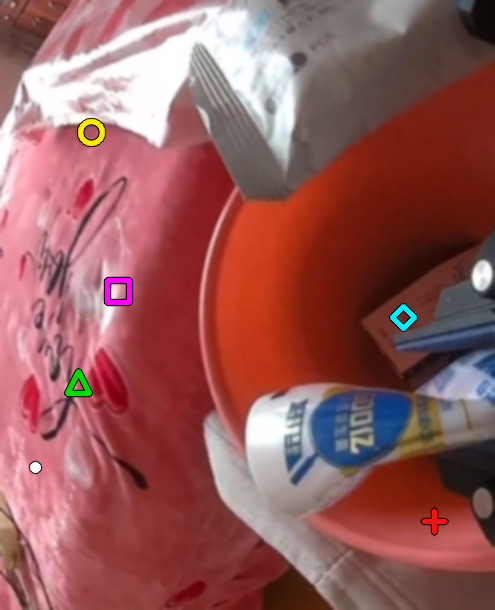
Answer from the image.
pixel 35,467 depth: 17.2 inches
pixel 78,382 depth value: 13.4 inches
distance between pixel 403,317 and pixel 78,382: 11.2 inches
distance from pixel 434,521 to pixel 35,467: 19.3 inches
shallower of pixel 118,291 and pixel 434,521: pixel 434,521
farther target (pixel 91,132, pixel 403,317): pixel 91,132
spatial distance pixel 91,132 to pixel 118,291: 11.1 inches
